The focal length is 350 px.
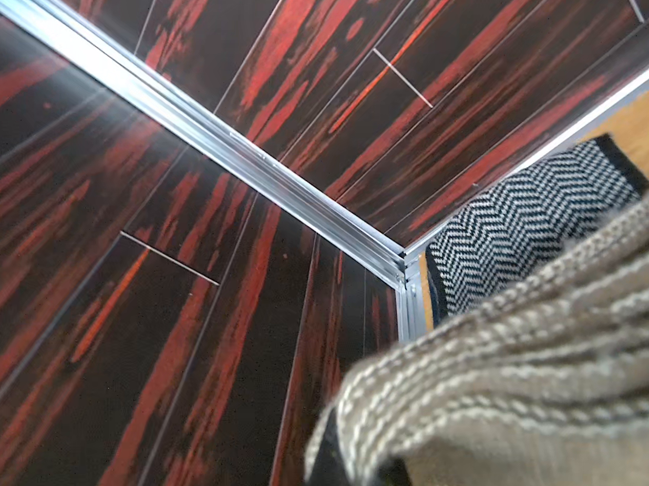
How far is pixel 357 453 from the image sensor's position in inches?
3.01

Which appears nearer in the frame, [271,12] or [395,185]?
[271,12]

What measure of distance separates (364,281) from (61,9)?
20.76 inches

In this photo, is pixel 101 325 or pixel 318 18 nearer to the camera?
pixel 101 325

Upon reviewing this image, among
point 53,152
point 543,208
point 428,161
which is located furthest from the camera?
point 428,161

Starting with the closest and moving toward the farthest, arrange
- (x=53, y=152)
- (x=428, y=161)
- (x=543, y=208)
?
(x=543, y=208) < (x=53, y=152) < (x=428, y=161)

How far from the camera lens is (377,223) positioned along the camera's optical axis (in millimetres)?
613

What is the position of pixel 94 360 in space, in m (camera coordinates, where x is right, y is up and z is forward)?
(-0.190, -0.091, 0.316)

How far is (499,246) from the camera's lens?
13.48 inches

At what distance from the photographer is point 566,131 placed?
43.0cm

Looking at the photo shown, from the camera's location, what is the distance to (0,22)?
404mm

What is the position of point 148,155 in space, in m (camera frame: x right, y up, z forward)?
(-0.214, 0.103, 0.445)

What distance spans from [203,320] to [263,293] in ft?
0.28

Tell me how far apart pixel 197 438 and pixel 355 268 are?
0.34m

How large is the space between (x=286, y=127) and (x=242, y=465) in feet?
1.25

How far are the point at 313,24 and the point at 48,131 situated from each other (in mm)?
303

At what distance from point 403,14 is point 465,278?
28.4 centimetres

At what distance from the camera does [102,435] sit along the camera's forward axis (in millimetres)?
296

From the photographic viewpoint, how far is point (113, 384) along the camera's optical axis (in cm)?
31.6

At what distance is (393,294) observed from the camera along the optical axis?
62.9 cm

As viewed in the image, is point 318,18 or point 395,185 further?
point 395,185

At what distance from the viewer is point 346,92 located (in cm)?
45.4

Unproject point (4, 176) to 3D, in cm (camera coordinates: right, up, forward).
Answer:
(-28.7, 5.8, 33.7)
